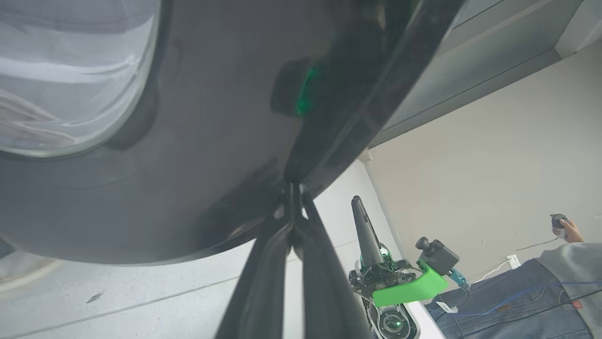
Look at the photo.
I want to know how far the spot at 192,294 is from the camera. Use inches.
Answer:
24.7 inches
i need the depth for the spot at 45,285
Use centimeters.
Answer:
40.0 centimeters
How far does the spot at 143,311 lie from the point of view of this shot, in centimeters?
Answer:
51.8 centimeters
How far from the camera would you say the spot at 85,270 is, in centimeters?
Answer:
46.0 centimeters
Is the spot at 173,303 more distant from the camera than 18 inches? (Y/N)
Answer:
Y
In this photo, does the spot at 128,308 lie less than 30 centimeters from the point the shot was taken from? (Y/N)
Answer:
N
